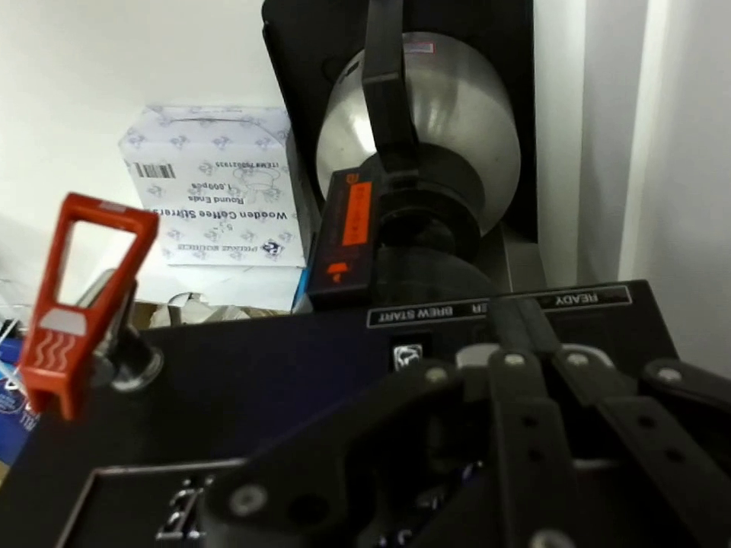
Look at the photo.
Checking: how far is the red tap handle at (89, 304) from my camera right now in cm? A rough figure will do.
About 17 centimeters.
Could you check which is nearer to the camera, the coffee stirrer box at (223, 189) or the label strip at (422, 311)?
The label strip.
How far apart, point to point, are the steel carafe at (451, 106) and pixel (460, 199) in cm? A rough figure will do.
About 8 centimeters.
